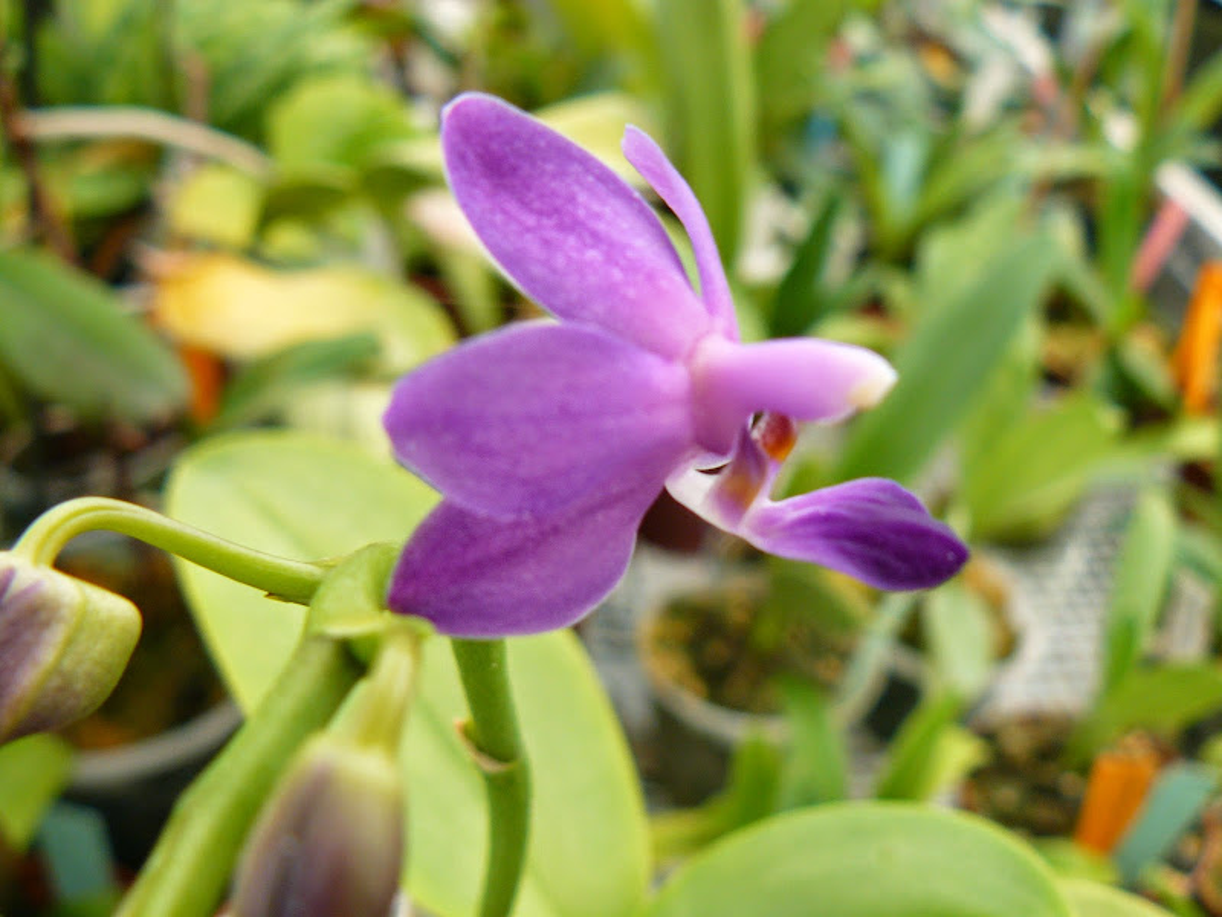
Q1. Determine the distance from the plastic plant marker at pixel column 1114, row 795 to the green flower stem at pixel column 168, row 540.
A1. ~9.2 inches

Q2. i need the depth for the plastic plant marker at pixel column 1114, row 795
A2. 12.4 inches.

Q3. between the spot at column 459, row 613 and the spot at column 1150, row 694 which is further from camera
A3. The spot at column 1150, row 694 is farther.

